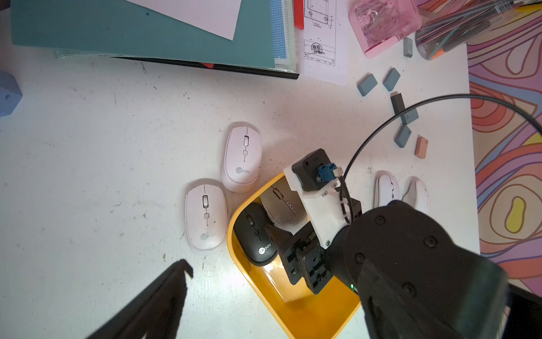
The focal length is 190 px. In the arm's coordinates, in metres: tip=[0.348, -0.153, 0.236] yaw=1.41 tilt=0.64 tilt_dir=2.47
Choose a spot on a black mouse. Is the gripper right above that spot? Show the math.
Black mouse: pixel (253, 219)
Spot straight below the gripper: (225, 213)
Gap right in the picture ≈ 0.042 m
Gap up in the picture ≈ -0.011 m
Picture right, in the arm's axes = (cos(yaw), sin(yaw)) = (cos(1.41), sin(1.41)) = (0.160, 0.987)
Picture up, in the arm's axes = (-sin(yaw), cos(yaw)) = (-0.987, 0.160)
Move = gap right × picture right + gap up × picture up = 0.042 × (0.160, 0.987) + (-0.011) × (-0.987, 0.160) = (0.018, 0.040) m
Goal = tip + move = (0.348, -0.153) + (0.018, 0.040) = (0.366, -0.113) m
Distance to move = √(0.018² + 0.040²) = 0.044 m
Lined up (within 0.02 m)? 0.044 ≥ 0.02, so no
